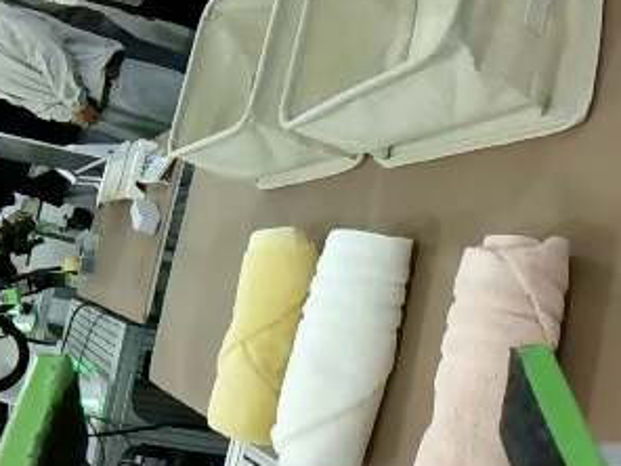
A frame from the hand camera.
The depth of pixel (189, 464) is 90.8 inches.
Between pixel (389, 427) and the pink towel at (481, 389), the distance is 7.9 inches.
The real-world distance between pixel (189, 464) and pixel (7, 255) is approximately 54.2 inches.
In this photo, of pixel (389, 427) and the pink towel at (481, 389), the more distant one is pixel (389, 427).
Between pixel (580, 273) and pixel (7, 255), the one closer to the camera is pixel (580, 273).
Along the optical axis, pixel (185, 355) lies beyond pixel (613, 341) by 26.5 inches.
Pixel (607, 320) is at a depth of 17.9 inches.
